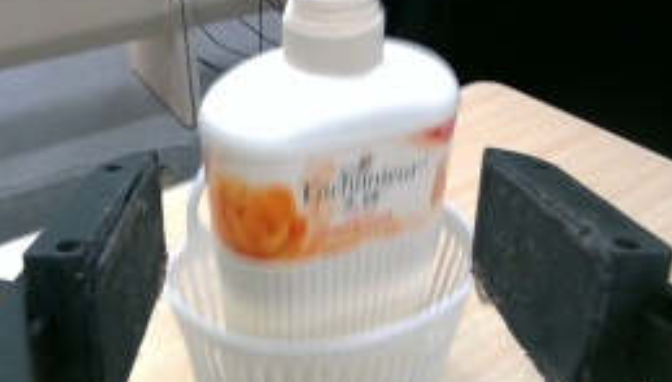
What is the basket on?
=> A light wooden table
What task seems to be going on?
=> Gripping or placing a bottle
In this photo, does the spot at (40, 40) lie less than 900 mm from the point the shot was taken from?
=> No.
The bottle at (330, 159) — depth?
=> Around 186 mm.
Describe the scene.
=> Two dark gripper jaws are open on either side of a white bottle with an orange flower on its label. The bottle stands in a white slatted basket on a light wooden table. Behind it are a grey floor, some dark cables and a dark area.
